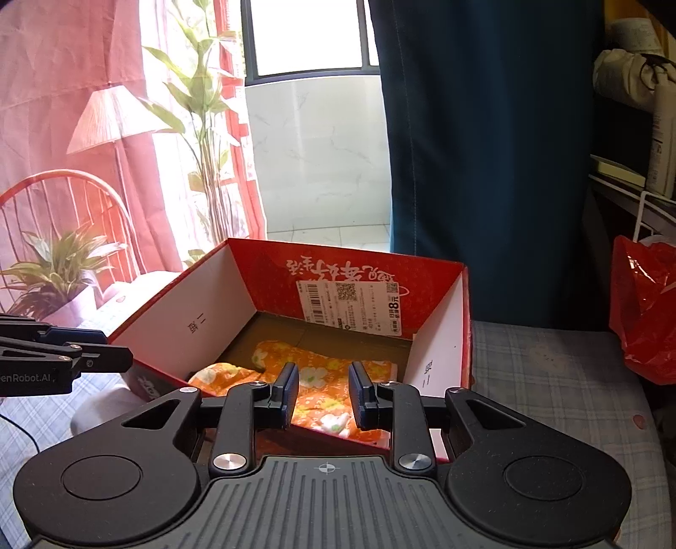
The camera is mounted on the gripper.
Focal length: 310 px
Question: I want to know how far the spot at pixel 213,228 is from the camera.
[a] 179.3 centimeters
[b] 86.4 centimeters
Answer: [b]

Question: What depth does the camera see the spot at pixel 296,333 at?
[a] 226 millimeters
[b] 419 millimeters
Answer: [b]

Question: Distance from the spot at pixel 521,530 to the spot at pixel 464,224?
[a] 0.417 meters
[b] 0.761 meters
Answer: [a]

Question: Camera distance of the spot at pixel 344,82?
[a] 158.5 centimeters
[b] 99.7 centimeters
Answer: [a]

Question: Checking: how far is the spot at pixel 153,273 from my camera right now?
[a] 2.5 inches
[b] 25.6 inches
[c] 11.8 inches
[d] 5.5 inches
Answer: [b]

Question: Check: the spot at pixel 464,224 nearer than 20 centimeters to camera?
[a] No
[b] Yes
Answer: [a]

